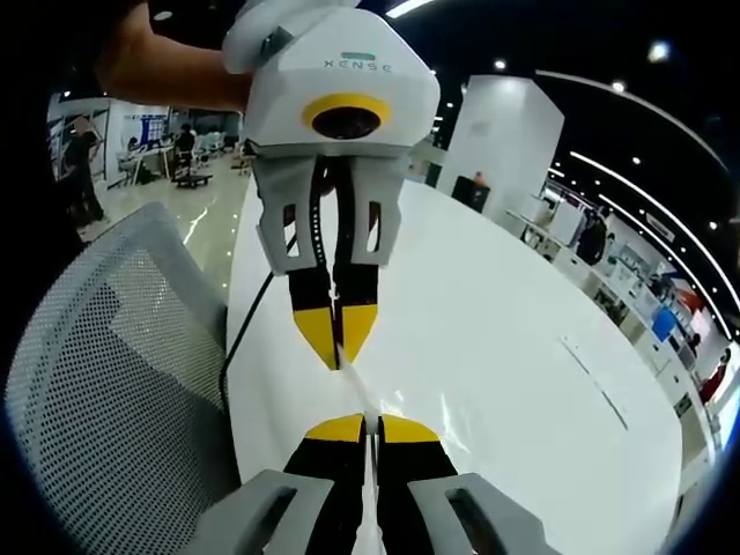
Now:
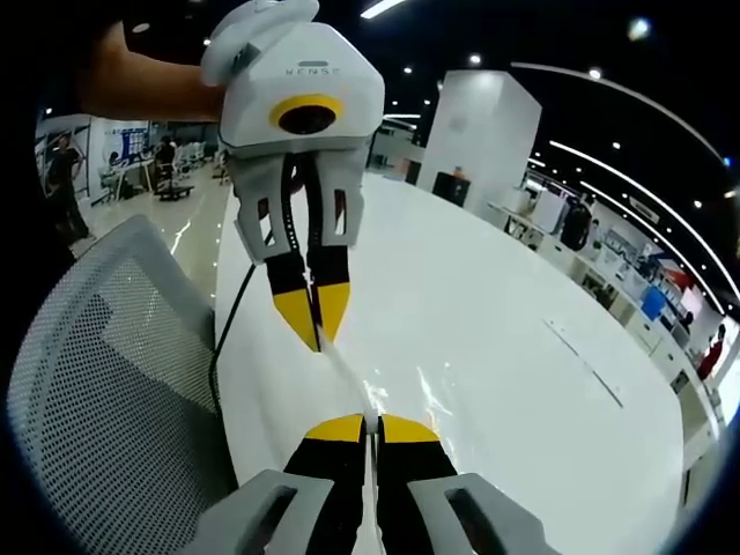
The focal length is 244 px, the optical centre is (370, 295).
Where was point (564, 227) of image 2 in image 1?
[581, 240]
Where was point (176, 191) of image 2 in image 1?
[194, 179]
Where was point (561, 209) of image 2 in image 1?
[578, 222]
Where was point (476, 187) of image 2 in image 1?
[496, 194]
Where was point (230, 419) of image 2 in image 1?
[237, 422]
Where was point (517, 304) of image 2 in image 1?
[532, 318]
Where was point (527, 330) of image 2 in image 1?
[541, 345]
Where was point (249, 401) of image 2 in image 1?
[257, 405]
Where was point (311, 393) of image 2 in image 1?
[322, 401]
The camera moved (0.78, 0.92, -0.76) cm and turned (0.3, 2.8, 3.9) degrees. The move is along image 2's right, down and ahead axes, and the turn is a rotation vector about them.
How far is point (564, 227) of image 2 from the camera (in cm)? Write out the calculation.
In image 1: (581, 240)
Lens distortion: too large to triangulate
Depth ≈ 160.0 cm
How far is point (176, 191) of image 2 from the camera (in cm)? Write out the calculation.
In image 1: (194, 179)
Lens distortion: too large to triangulate
Depth ≈ 291.5 cm
